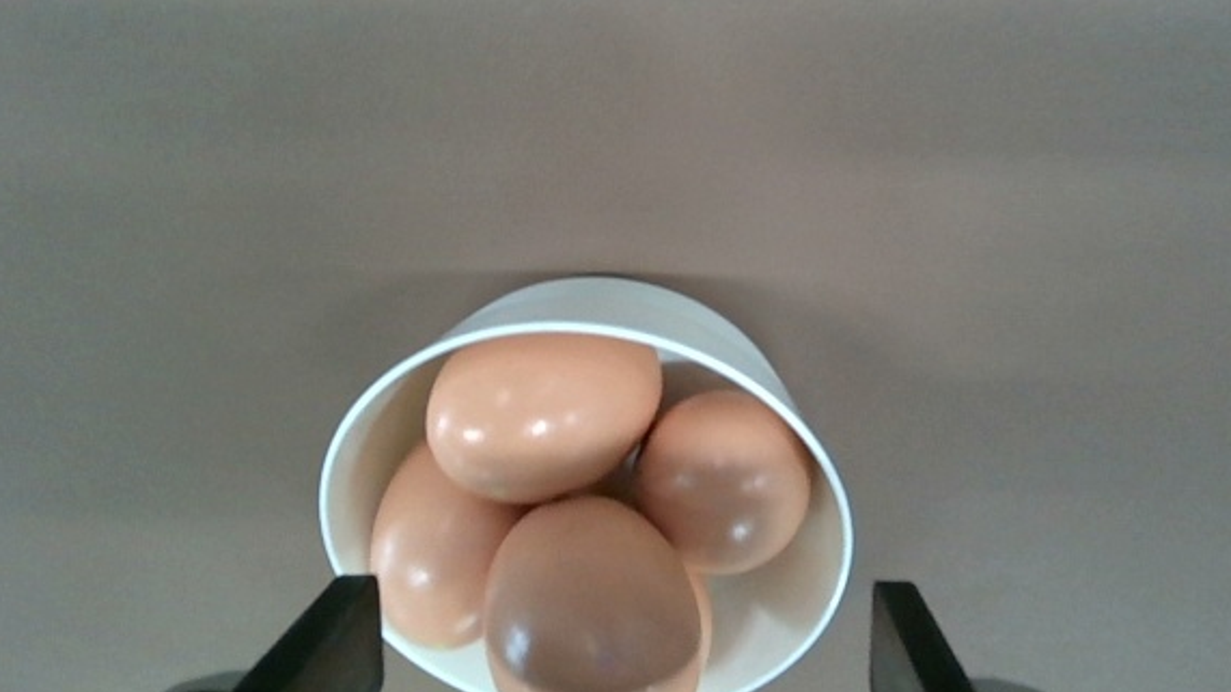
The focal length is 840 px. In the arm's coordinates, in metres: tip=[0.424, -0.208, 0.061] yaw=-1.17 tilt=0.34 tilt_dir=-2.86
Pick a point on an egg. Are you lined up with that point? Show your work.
Egg: pixel (596, 630)
Where the gripper would land: (637, 564)
Error right in the picture ≈ -0.008 m
Error up in the picture ≈ -0.008 m
Picture right, in the arm's axes = (cos(yaw), sin(yaw)) = (cos(-1.17), sin(-1.17)) = (0.390, -0.921)
Picture up, in the arm's axes = (-sin(yaw), cos(yaw)) = (0.921, 0.390)
Move = error right * picture right + error up * picture up = -0.008 * (0.390, -0.921) + (-0.008) * (0.921, 0.390) = (-0.010, 0.004) m
Target = tip + move = (0.424, -0.208) + (-0.010, 0.004) = (0.414, -0.204) m
Distance to move = sqrt((-0.010)^2 + 0.004^2) = 0.011 m
Lined up (within 0.02 m)? 0.011 < 0.02, so yes
